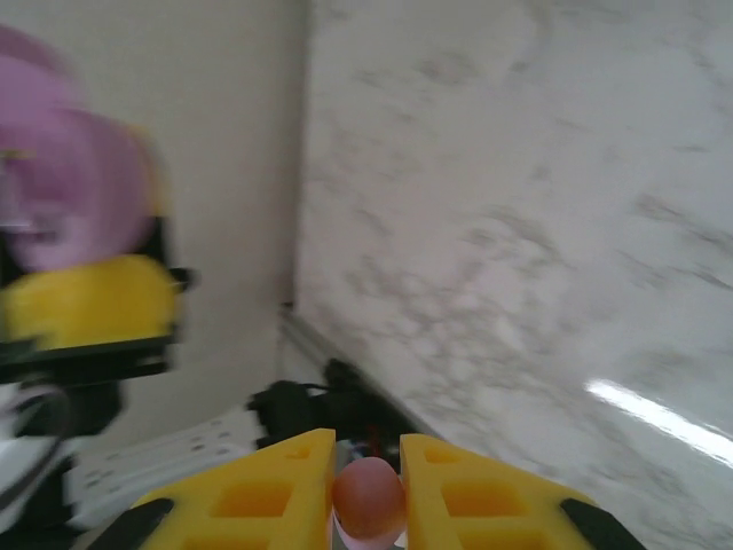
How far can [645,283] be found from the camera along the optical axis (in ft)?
0.938

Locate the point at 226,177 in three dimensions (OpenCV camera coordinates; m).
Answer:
(-0.228, -0.165, 0.733)

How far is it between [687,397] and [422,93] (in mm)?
355

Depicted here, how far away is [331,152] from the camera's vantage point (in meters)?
0.648

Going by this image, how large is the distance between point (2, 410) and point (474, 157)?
40.9cm

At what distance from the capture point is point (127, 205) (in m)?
0.114

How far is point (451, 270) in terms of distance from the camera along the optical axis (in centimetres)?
44.2

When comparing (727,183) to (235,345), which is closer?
(727,183)

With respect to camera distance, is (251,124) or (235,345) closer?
(251,124)

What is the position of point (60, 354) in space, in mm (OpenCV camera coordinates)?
(-96, 24, 141)

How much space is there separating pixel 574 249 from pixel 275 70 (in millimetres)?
597

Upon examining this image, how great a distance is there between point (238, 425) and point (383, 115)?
1.288 ft

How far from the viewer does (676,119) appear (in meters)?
0.266

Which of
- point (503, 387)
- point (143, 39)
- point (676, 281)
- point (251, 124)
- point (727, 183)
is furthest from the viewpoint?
point (251, 124)

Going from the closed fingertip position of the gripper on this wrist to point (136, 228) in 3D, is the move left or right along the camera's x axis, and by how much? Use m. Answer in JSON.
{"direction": "left", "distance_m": 0.062}

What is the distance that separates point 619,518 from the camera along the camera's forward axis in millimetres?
308

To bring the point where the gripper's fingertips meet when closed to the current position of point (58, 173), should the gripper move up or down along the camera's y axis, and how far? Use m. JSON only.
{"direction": "up", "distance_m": 0.062}

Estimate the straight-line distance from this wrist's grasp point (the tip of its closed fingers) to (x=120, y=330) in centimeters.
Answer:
9.7

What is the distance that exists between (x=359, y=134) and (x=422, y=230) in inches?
7.10

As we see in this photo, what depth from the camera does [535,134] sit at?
35.1 centimetres

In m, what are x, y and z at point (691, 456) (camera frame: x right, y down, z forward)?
(0.194, 0.106, 0.268)

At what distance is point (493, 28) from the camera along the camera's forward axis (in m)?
0.381

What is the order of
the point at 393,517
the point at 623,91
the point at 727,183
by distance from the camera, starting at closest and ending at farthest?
the point at 393,517, the point at 727,183, the point at 623,91

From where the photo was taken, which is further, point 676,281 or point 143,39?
point 143,39

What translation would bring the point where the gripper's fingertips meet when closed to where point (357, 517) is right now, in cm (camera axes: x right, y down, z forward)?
(-0.2, 1.1, -0.6)

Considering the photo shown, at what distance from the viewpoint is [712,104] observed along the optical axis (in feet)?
0.819

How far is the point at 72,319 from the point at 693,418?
320 mm
